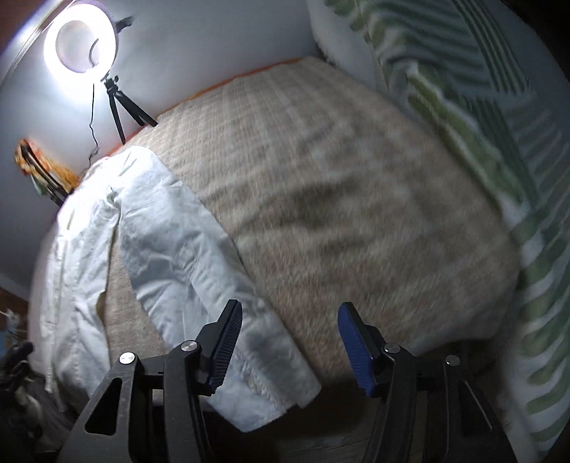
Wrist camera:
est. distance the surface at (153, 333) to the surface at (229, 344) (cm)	17.2
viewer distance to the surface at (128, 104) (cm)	38.8
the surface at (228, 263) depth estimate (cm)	19.7
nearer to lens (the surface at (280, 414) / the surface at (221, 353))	surface at (221, 353)
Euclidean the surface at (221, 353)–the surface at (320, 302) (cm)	11.0
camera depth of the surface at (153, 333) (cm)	19.9
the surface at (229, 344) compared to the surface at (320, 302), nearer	surface at (229, 344)
